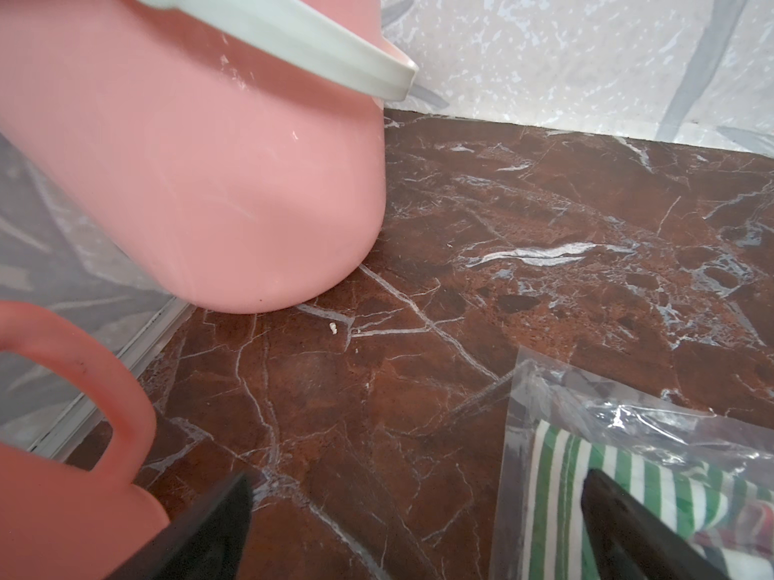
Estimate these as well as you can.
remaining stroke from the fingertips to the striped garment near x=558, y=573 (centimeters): 0.9
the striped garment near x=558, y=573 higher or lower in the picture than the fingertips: lower
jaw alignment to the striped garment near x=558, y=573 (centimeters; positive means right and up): 5.6, -6.1
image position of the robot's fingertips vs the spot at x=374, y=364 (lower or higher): lower
